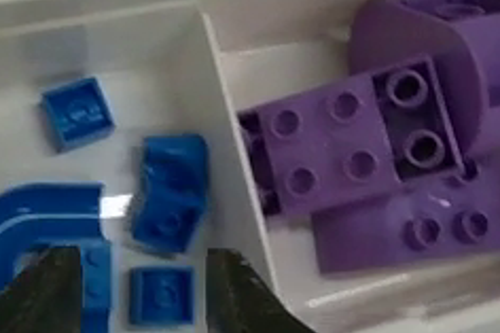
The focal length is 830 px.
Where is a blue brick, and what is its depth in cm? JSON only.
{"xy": [77, 109], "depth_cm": 22.5}
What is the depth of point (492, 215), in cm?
23.8
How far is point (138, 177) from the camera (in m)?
0.233
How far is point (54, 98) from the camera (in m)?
0.223
